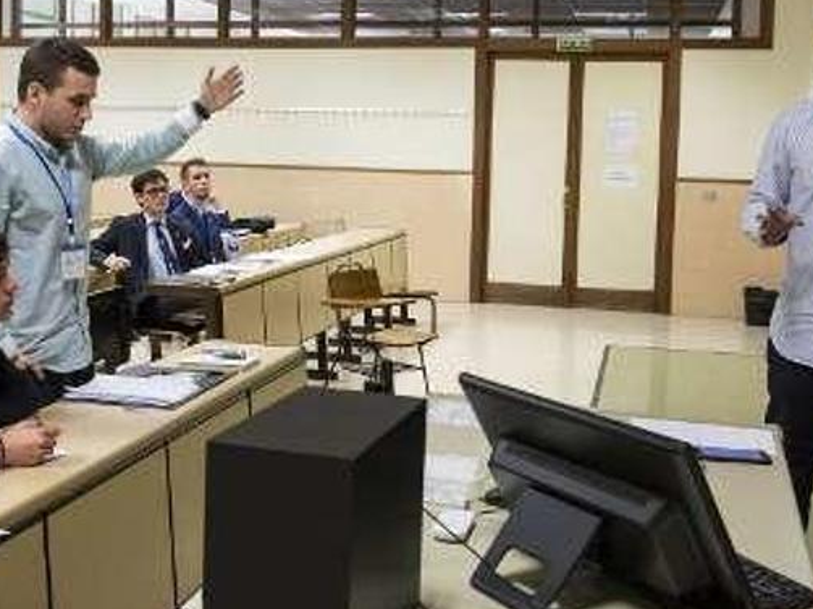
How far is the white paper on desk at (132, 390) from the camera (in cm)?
289.8
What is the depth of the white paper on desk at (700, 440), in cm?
237.9
